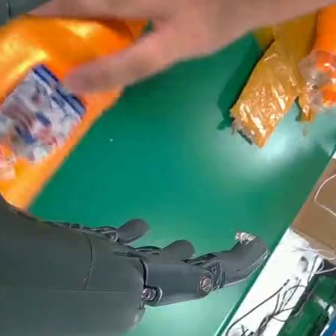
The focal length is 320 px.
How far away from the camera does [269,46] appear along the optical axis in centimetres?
43.3

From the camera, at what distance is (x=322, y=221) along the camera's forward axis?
0.760 metres

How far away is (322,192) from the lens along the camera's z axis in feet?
2.564

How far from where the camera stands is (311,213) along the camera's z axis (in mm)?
779

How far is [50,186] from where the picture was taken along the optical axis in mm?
300

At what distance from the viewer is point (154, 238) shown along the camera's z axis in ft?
1.449

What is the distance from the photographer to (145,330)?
532mm
